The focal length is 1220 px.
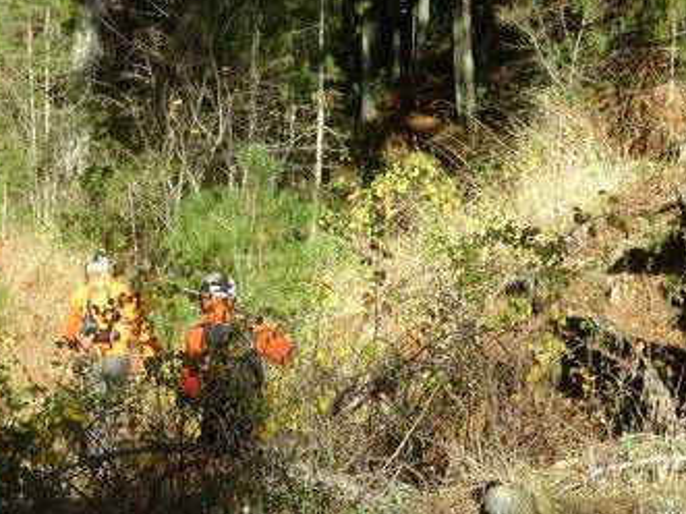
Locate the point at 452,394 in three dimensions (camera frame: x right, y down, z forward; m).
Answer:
(0.48, 0.60, 5.26)

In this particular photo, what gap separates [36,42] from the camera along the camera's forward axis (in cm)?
1986

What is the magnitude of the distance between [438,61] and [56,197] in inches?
513

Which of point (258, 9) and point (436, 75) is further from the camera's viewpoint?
point (436, 75)

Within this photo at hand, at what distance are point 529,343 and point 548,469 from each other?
1.91ft

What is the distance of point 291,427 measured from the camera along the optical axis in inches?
184

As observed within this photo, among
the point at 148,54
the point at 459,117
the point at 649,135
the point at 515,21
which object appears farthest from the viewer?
the point at 459,117

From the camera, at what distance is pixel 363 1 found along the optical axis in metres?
25.0

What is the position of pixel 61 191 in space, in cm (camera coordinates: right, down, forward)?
(-429, -99, 1902)

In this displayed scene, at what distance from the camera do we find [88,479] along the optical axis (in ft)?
15.5

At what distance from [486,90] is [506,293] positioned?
19.0m

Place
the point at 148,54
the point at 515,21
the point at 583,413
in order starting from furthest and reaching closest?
the point at 148,54, the point at 515,21, the point at 583,413

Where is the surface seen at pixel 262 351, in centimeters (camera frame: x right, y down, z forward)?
(-33, 39, 504)

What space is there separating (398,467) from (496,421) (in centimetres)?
59

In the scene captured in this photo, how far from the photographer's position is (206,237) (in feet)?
45.8

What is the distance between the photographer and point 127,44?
20.7m

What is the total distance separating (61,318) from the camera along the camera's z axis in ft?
50.8

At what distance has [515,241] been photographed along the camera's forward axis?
5.67 metres

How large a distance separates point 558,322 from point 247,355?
5.06 ft

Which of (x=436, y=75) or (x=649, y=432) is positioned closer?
(x=649, y=432)

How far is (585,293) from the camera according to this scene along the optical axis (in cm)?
705

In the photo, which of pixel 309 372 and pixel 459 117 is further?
pixel 459 117

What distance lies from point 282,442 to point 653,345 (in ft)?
9.19
